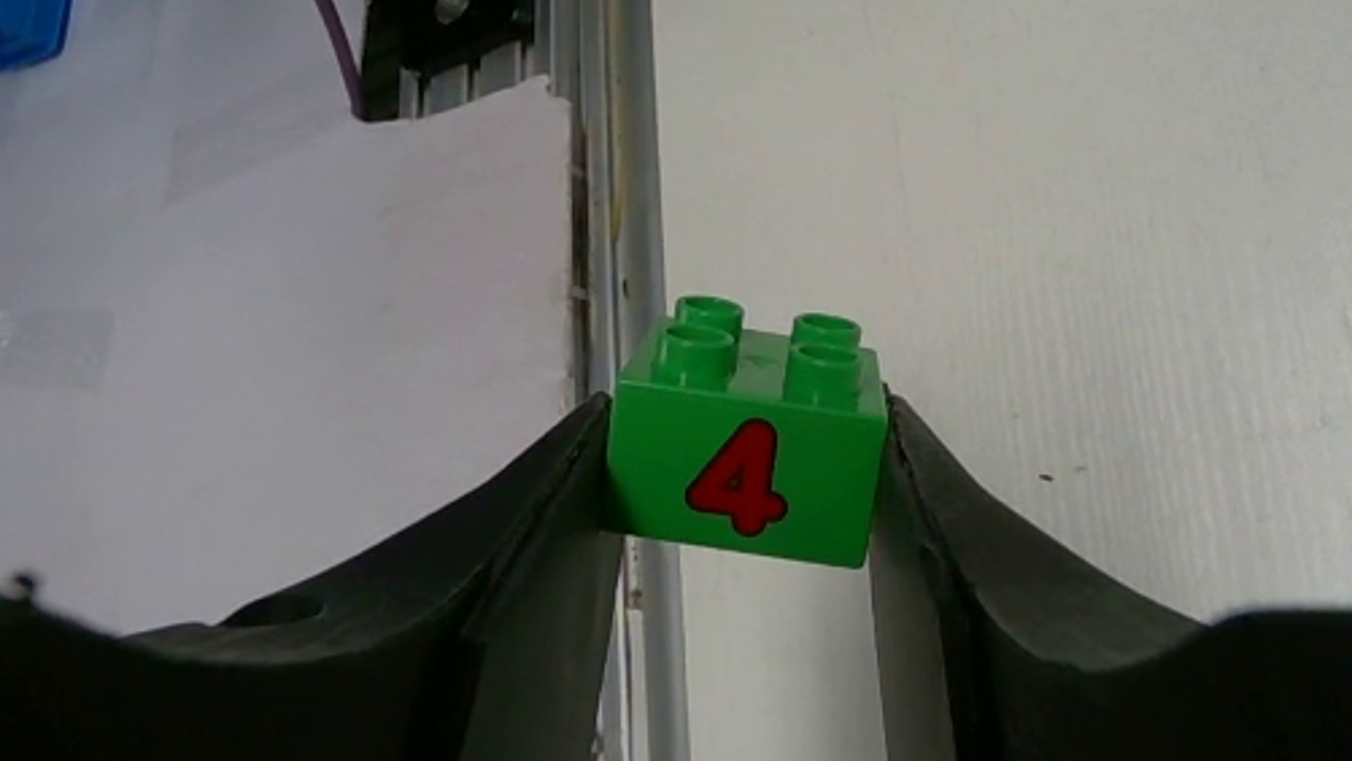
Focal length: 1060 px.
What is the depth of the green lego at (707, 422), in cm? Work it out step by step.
Actual size ≈ 3.1 cm
Opposite edges: (613, 408), (880, 448)
Size in the image = √((880 − 613)² + (448 − 408)²) = 270 px
Distance from the camera = focal length × actual size / size in the image = 1060 × 3.1 / 270 = 12.2 cm
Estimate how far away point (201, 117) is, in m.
0.55
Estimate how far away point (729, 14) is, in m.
0.40
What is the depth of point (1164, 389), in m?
0.29
